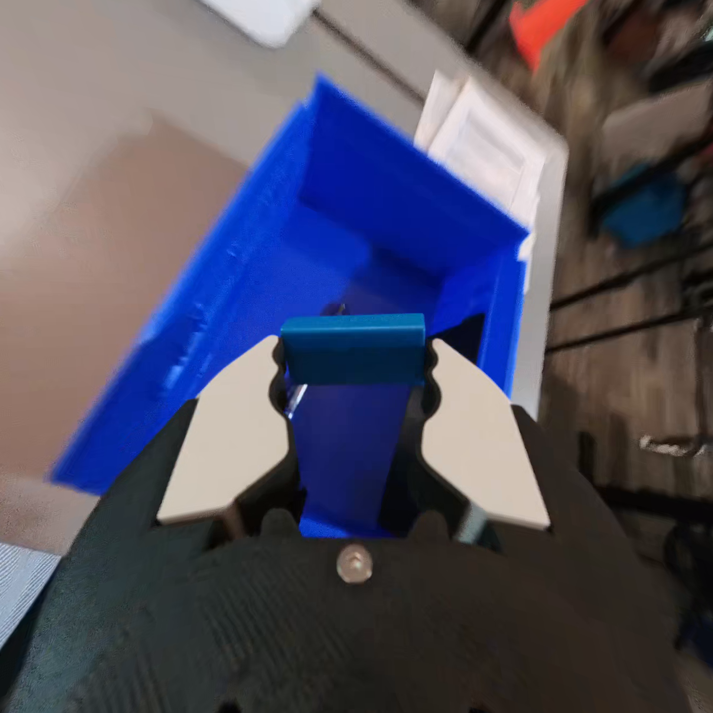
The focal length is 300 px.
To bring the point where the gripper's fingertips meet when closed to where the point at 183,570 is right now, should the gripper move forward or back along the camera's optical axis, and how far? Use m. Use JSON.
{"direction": "back", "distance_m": 0.096}

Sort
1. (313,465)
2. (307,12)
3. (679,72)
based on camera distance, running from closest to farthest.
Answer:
(313,465)
(307,12)
(679,72)

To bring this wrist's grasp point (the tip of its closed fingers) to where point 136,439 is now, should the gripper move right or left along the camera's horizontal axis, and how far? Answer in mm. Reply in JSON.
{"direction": "left", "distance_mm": 119}

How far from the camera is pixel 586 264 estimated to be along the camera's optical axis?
6.046 ft

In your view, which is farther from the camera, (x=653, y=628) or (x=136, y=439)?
(x=136, y=439)

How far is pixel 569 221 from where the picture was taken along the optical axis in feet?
6.182

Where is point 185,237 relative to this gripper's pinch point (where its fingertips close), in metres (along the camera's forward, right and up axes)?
(0.104, -0.142, 0.092)

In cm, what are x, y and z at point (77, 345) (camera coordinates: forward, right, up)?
(20.5, -19.1, 0.7)

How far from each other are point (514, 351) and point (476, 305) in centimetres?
6.9

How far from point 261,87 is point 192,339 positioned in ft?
0.998

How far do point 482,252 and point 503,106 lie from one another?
38.8cm

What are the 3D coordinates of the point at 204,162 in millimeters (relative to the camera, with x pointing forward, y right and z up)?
(271, -138, 176)

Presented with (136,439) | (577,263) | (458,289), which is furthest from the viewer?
(577,263)

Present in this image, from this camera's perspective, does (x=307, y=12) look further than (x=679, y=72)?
No

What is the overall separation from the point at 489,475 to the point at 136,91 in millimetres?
393

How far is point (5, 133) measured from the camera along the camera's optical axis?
0.711ft

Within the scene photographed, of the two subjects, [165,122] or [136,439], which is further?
[165,122]

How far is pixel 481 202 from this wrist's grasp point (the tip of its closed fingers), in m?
0.195

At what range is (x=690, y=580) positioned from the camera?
121.8 cm

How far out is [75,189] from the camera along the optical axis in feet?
0.742

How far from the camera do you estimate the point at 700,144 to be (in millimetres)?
1559

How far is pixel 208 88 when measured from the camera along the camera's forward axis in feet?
0.952

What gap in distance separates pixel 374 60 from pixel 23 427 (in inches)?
21.17

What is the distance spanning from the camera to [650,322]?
974mm

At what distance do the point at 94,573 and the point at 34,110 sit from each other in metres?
0.348

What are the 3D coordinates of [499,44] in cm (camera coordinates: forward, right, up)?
(204.8, 98.0, 213.7)

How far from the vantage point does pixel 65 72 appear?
0.796 feet
